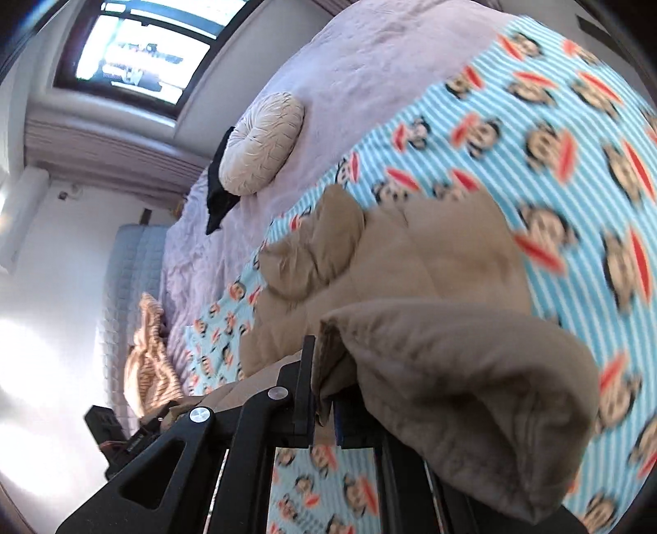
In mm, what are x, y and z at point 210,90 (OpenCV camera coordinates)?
(-757, -1285, 1230)

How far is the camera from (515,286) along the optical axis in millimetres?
196

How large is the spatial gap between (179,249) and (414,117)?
4.402 ft

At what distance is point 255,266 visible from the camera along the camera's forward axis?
0.612 meters

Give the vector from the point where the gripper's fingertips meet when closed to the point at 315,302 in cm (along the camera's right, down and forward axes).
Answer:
(-1.2, -0.4, 25.1)

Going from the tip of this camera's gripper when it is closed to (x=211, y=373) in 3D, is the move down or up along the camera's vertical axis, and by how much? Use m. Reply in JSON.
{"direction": "down", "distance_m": 0.271}

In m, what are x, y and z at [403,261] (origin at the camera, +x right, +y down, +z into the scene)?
(0.096, -0.023, 0.289)

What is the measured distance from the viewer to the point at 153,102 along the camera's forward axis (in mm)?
1250

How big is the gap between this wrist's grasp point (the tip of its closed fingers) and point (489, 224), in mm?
223

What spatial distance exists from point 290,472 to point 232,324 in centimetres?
42.5

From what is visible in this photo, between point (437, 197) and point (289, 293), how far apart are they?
0.939ft

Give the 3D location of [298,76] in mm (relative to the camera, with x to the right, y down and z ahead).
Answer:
(-91, -776, 726)

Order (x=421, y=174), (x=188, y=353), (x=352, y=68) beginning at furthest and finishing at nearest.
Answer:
(x=188, y=353), (x=352, y=68), (x=421, y=174)

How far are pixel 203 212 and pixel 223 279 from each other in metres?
0.648

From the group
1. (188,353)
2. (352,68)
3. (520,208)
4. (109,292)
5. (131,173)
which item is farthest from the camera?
(131,173)

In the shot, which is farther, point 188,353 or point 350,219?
point 188,353

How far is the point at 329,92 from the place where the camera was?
540 millimetres

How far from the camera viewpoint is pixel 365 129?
42.4cm

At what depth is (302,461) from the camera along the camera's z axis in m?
0.394

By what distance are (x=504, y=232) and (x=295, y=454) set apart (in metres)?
0.504

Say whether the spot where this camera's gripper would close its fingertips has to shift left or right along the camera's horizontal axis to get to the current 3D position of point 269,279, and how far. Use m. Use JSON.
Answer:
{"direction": "left", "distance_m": 0.098}

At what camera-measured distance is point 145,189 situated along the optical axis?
5.680 ft

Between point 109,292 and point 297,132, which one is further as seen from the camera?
point 109,292

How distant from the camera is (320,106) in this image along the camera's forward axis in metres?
0.553

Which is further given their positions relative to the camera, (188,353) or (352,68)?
(188,353)

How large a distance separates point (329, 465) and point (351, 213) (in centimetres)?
40.7

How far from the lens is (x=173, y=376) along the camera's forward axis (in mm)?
913
